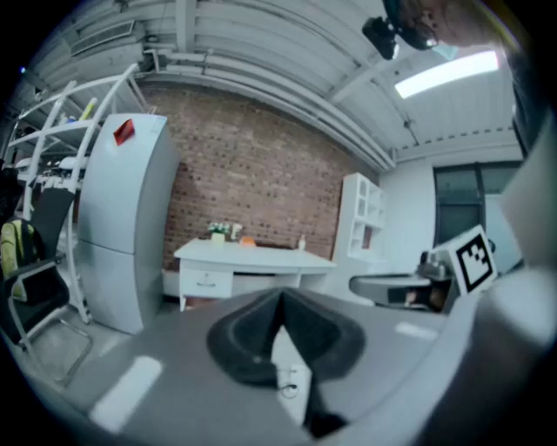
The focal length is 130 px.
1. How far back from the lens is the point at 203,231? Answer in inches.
About 45.6 inches.
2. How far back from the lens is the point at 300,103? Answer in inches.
About 49.2 inches.
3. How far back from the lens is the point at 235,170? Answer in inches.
About 49.2 inches.
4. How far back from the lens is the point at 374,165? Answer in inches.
About 86.6 inches.
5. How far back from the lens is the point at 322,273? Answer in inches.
About 43.9 inches.
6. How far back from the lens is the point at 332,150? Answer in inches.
About 70.1 inches.
